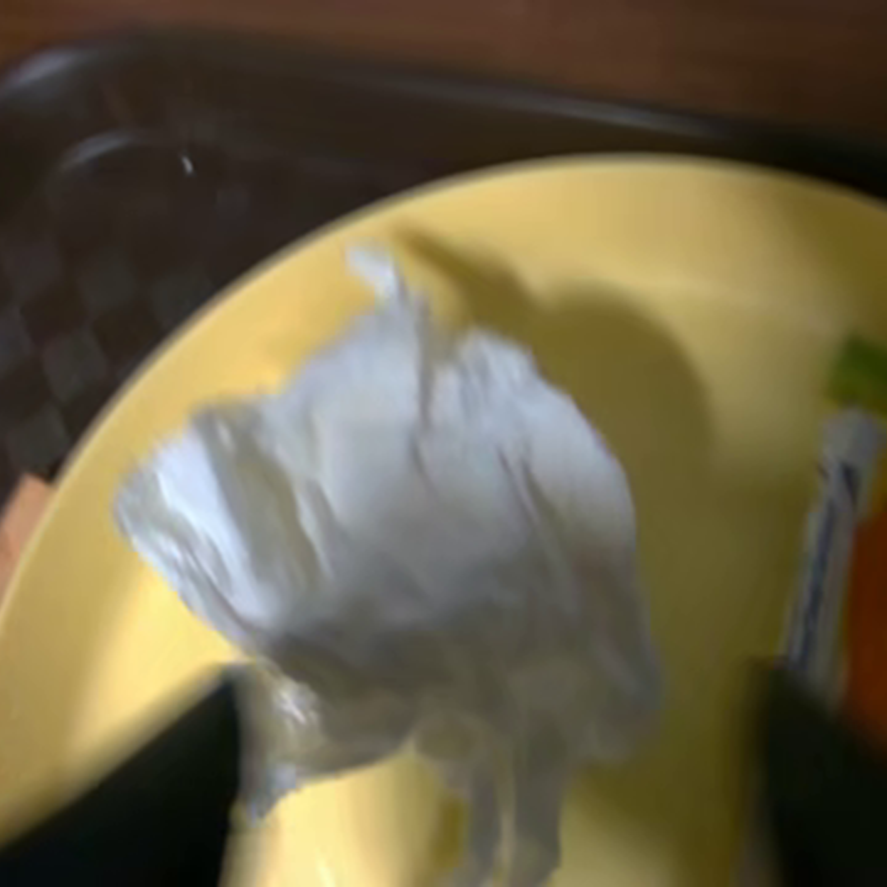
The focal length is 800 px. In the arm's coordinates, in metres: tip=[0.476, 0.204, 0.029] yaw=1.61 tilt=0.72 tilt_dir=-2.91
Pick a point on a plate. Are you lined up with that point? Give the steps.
Plate: pixel (681, 272)
Going straight down, the gripper lands at: (483, 733)
Offset right in the picture: about 0.028 m
Offset up in the picture: about 0.070 m
Picture right, in the arm's axes = (cos(yaw), sin(yaw)) = (cos(1.61), sin(1.61)) = (-0.039, 0.999)
Picture up, in the arm's axes = (-sin(yaw), cos(yaw)) = (-0.999, -0.039)
Move = offset right * picture right + offset up * picture up = 0.028 * (-0.039, 0.999) + 0.070 * (-0.999, -0.039) = (-0.071, 0.025) m
Target = tip + move = (0.476, 0.204) + (-0.071, 0.025) = (0.405, 0.229) m
Distance to move = sqrt((-0.071)^2 + 0.025^2) = 0.075 m
Lined up (within 0.02 m)? 0.075 >= 0.02, so no
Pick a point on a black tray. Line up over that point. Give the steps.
Black tray: pixel (156, 151)
Going straight down, the gripper lands at: (483, 733)
Offset right in the picture: about -0.074 m
Offset up in the picture: about 0.108 m
Picture right, in the arm's axes = (cos(yaw), sin(yaw)) = (cos(1.61), sin(1.61)) = (-0.039, 0.999)
Picture up, in the arm's axes = (-sin(yaw), cos(yaw)) = (-0.999, -0.039)
Move = offset right * picture right + offset up * picture up = -0.074 * (-0.039, 0.999) + 0.108 * (-0.999, -0.039) = (-0.105, -0.078) m
Target = tip + move = (0.476, 0.204) + (-0.105, -0.078) = (0.371, 0.126) m
Distance to move = sqrt((-0.105)^2 + (-0.078)^2) = 0.131 m
Lined up before moving (within 0.02 m)? 0.131 >= 0.02, so no
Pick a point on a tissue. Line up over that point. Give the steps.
Tissue: pixel (380, 516)
Going straight down, the gripper lands at: (483, 733)
Offset right in the picture: about -0.011 m
Offset up in the picture: about 0.024 m
Picture right, in the arm's axes = (cos(yaw), sin(yaw)) = (cos(1.61), sin(1.61)) = (-0.039, 0.999)
Picture up, in the arm's axes = (-sin(yaw), cos(yaw)) = (-0.999, -0.039)
Move = offset right * picture right + offset up * picture up = -0.011 * (-0.039, 0.999) + 0.024 * (-0.999, -0.039) = (-0.024, -0.012) m
Target = tip + move = (0.476, 0.204) + (-0.024, -0.012) = (0.452, 0.192) m
Distance to move = sqrt((-0.024)^2 + (-0.012)^2) = 0.027 m
Lined up before moving (within 0.02 m)? 0.027 >= 0.02, so no
